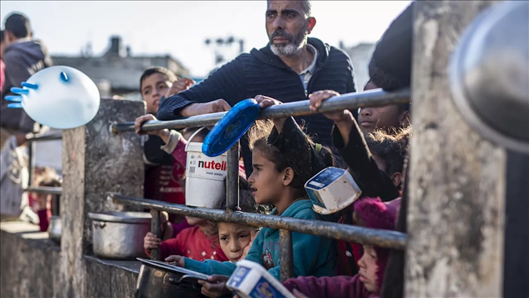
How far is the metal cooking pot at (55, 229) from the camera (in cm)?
527.7
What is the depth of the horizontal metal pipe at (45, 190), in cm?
602.0
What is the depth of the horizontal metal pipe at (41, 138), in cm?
626.0
